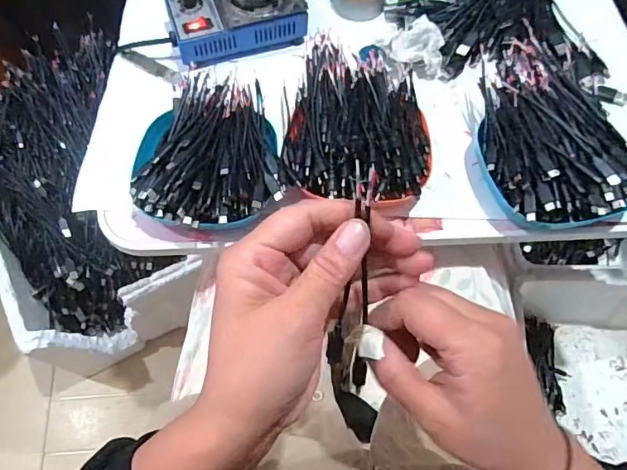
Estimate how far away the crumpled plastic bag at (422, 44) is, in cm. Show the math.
Endpoints: (422, 16), (422, 78)
True size ≈ 6.9 cm
Size in the image = 78 - 16 = 62 px
Focal length ≈ 490 px
Distance = focal length · true size / size in the image = 490 · 6.9 / 62 = 54.5 cm
